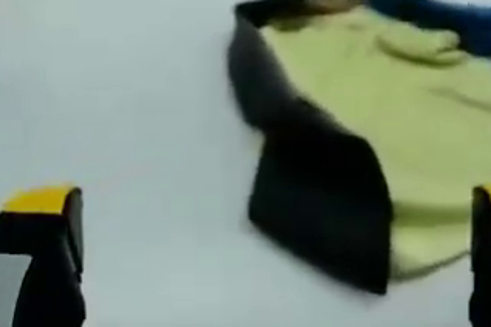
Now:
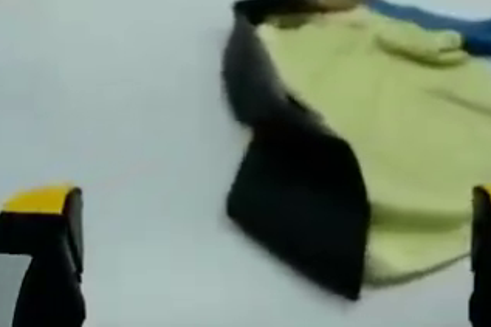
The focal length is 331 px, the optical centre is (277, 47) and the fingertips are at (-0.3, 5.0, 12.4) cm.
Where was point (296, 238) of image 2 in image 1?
[319, 238]
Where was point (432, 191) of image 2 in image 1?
[450, 187]
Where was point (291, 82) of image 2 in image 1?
[300, 84]
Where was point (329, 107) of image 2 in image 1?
[339, 107]
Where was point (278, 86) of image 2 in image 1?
[287, 87]
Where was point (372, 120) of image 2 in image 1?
[380, 119]
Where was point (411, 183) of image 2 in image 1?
[426, 180]
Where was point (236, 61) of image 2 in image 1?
[242, 64]
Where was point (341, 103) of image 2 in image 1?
[349, 103]
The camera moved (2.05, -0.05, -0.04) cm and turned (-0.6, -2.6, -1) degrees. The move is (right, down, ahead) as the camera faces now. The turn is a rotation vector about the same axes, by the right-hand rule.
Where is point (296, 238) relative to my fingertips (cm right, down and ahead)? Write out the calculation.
In image 1: (319, 238)
Lens distortion: too large to triangulate
Estimated depth ≈ 17.8 cm
Right of the camera ≈ 1.2 cm
Down from the camera ≈ 11.7 cm
Offset = (right, down, depth) - fingertips = (1.2, 11.7, 17.8) - (-0.3, 5.0, 12.4) = (1.5, 6.7, 5.4) cm
Between the fingers? no
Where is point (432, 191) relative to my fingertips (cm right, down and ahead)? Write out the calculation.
In image 1: (450, 187)
Lens distortion: too large to triangulate
Estimated depth ≈ 21.0 cm
Right of the camera ≈ 11.6 cm
Down from the camera ≈ 10.8 cm
Offset = (right, down, depth) - fingertips = (11.6, 10.8, 21.0) - (-0.3, 5.0, 12.4) = (11.9, 5.8, 8.6) cm
Between the fingers? no
